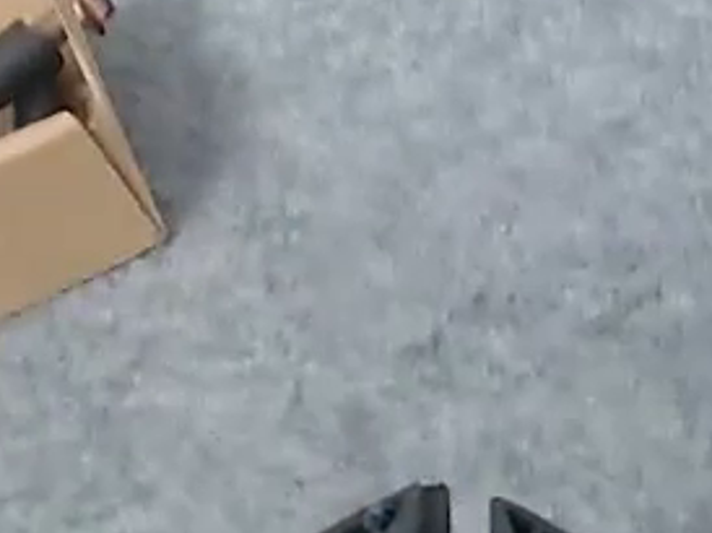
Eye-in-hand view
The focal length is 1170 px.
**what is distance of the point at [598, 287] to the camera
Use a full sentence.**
The point at [598, 287] sits 347 millimeters from the camera.

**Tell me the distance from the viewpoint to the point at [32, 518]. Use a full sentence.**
From the lens, the point at [32, 518] is about 345 millimeters away.

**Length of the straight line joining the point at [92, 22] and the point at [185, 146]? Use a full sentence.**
The distance separating the point at [92, 22] and the point at [185, 146] is roughly 49 millimeters.

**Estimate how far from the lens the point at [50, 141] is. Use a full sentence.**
Looking through the camera, the point at [50, 141] is about 323 millimeters away.

